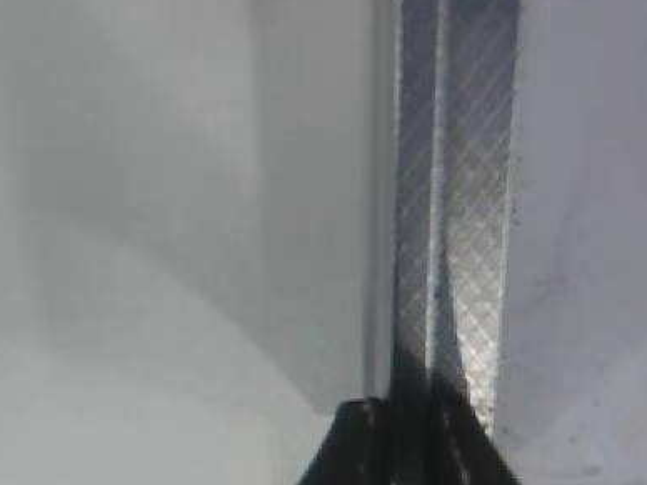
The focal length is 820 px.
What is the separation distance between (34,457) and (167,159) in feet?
0.178

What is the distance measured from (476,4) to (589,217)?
0.036 metres

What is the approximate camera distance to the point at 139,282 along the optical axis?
12.5 cm

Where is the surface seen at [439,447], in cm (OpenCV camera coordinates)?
(1.4, 2.5, 10.0)

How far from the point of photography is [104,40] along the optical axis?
11.2 centimetres

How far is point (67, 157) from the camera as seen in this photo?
0.117 meters

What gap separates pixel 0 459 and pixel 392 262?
7.0 cm

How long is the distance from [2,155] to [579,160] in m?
0.081

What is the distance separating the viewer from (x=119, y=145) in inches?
4.62

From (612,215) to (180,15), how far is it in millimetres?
68

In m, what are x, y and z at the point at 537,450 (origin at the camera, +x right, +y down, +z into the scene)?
(0.035, 0.034, 0.133)

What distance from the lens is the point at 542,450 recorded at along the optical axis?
0.436 feet

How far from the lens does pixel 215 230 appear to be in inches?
4.85

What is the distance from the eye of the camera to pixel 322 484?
3.61 inches

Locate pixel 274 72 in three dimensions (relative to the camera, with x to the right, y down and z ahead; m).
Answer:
(-0.007, -0.024, 0.115)

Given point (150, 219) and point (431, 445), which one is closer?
point (431, 445)

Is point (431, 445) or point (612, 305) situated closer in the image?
point (431, 445)

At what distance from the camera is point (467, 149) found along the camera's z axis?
11.5cm

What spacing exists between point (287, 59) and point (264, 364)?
0.049 meters

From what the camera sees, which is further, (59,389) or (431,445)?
(59,389)

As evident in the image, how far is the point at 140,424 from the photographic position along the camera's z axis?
13.5 cm
